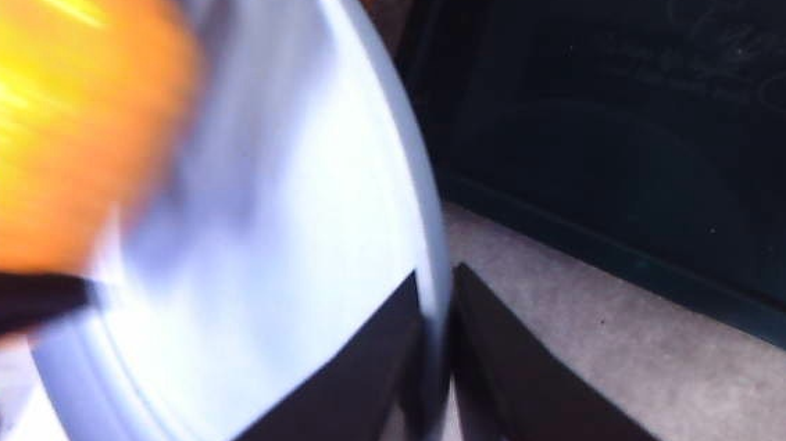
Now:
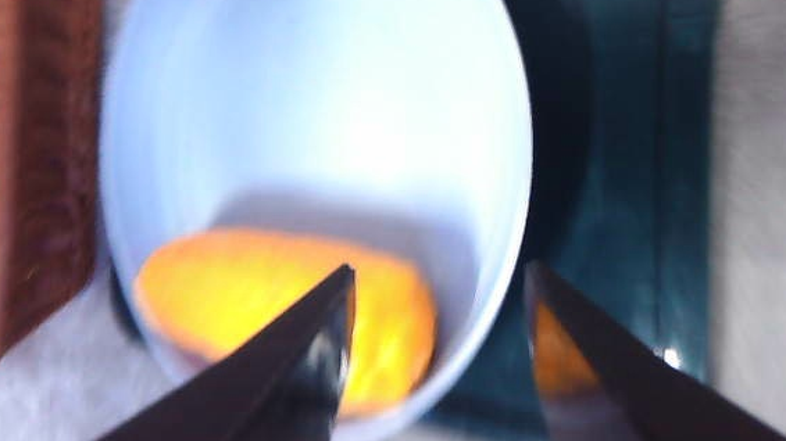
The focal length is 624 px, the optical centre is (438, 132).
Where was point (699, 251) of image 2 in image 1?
out of view
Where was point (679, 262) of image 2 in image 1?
out of view
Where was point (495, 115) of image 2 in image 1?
out of view
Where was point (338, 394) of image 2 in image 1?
on the gripper
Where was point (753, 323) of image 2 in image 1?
out of view
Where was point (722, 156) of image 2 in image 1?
out of view
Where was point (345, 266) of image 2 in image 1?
on the gripper
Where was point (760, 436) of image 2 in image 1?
on the gripper
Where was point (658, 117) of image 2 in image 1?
out of view
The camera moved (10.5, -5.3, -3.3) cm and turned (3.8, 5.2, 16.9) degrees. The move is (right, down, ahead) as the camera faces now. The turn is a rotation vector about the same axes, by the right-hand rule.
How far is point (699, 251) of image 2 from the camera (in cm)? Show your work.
In image 1: out of view, so can't triangulate
Depth by eye ≈ 16.5 cm
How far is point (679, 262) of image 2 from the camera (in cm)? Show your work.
In image 1: out of view, so can't triangulate
Depth by eye ≈ 16.7 cm
